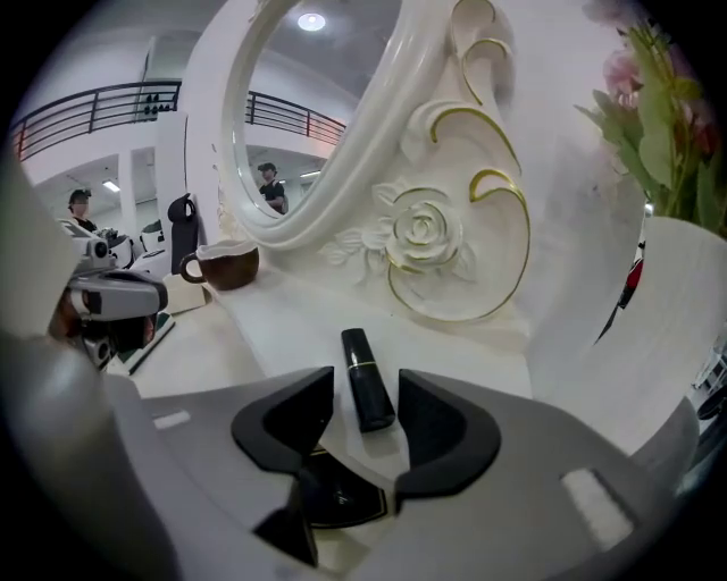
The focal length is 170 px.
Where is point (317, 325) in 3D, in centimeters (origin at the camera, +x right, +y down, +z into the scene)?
(-5.1, 4.1, 17.3)

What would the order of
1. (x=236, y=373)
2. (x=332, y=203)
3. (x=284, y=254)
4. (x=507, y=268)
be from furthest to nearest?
(x=284, y=254), (x=236, y=373), (x=332, y=203), (x=507, y=268)

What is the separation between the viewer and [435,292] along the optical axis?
0.146 meters

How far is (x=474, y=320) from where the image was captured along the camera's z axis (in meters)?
0.134

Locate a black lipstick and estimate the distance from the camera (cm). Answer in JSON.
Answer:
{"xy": [367, 381], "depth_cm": 9.5}

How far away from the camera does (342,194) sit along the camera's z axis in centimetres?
15.3

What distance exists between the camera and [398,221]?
0.417 ft

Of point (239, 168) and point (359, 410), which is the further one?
point (239, 168)

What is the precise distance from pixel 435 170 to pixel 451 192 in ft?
0.069

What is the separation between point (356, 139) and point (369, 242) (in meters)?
0.097

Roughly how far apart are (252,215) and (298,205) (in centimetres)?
16.7

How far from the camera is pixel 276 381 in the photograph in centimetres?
7.1

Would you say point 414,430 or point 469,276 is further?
point 469,276

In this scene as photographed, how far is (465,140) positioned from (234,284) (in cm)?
32.6

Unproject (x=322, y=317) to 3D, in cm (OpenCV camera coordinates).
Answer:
(-4.9, 3.5, 18.6)

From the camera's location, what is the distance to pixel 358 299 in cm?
20.7

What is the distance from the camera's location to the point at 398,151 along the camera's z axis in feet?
0.391

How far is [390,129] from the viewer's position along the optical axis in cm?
10.8
